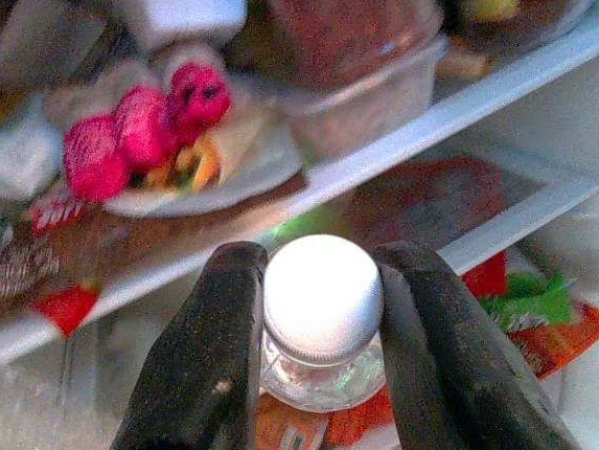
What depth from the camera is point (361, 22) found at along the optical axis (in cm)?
26.4

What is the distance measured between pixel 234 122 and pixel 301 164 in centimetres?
4.9

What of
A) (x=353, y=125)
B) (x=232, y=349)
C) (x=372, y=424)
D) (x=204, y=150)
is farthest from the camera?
(x=372, y=424)

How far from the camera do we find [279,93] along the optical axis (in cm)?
27.8

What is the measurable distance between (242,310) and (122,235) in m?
0.18

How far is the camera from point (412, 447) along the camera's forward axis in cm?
7.4

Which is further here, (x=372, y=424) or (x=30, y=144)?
(x=372, y=424)

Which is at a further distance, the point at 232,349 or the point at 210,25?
the point at 210,25

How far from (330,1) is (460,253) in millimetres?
272

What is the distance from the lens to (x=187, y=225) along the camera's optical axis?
0.23 m

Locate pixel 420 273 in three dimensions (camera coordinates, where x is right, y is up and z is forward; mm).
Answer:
(22, -9, 78)

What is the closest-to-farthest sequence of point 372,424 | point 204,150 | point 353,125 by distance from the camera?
1. point 204,150
2. point 353,125
3. point 372,424

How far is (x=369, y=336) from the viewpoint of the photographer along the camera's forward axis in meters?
0.09

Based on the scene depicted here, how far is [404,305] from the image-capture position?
7.6 cm

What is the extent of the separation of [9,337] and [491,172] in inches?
19.17

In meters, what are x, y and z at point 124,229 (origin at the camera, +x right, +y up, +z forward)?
(-0.095, -0.003, 0.229)

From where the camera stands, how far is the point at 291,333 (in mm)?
86

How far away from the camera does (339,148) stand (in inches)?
11.22

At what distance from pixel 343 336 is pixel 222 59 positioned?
0.885 ft

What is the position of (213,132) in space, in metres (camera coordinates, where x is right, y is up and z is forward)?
(-0.049, 0.053, 0.243)

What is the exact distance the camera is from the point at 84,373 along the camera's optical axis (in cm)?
44.4

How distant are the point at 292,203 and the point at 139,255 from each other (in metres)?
0.10
